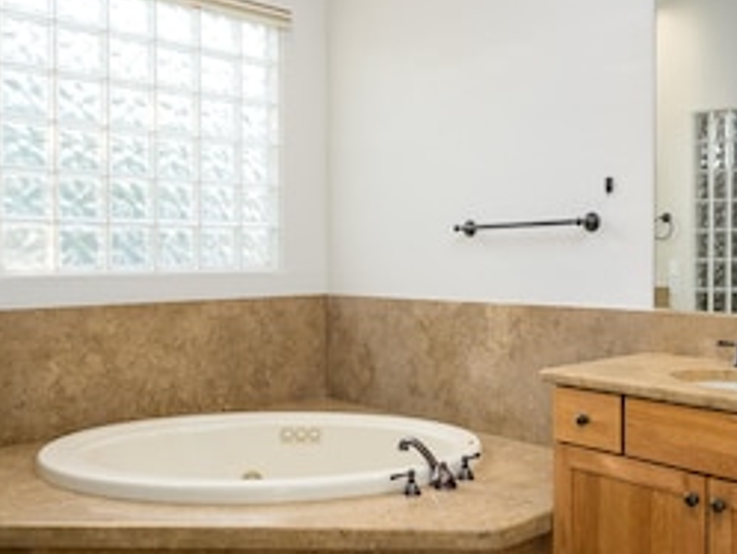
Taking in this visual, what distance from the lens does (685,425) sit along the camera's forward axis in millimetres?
1764

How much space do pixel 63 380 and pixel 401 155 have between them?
1625mm

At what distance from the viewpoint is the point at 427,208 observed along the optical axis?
10.7 feet

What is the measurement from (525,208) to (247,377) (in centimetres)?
147

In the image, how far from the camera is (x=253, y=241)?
363 centimetres

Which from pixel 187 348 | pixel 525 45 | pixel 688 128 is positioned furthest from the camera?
pixel 187 348

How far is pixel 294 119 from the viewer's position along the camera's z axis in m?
3.71

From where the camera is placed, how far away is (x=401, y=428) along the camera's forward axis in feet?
9.62

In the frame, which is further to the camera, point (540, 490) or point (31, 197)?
point (31, 197)

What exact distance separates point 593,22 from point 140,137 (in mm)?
1874

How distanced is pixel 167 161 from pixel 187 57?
46cm

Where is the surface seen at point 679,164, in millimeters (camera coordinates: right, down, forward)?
(983, -354, 2340)

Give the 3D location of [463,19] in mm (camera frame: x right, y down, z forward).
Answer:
(395, -1040, 3074)

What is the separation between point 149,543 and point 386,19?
2.39 m

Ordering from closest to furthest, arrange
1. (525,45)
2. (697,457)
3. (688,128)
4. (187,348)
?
(697,457), (688,128), (525,45), (187,348)

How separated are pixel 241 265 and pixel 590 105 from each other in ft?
5.72

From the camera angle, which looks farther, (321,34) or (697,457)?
(321,34)

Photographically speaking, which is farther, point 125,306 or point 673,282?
point 125,306

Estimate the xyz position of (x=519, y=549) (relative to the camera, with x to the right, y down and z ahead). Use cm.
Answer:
(42, 74, 210)

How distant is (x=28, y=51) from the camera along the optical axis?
3023mm

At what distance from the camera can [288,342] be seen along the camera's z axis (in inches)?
143

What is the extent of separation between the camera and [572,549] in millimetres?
2045

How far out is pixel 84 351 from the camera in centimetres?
311
